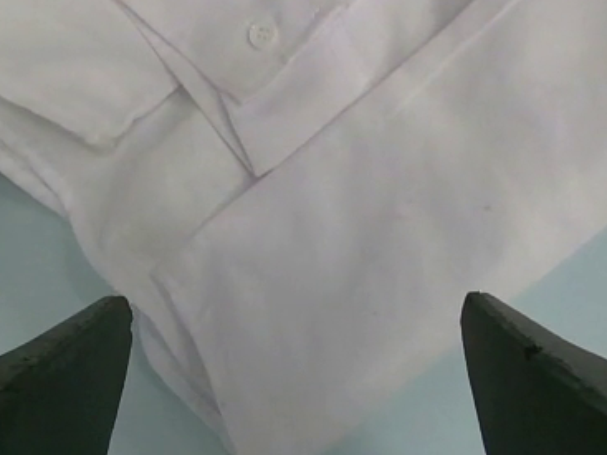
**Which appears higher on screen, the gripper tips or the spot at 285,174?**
The spot at 285,174.

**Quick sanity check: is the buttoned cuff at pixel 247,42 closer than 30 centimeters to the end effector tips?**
Yes.

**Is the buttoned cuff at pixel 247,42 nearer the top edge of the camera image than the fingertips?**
Yes.

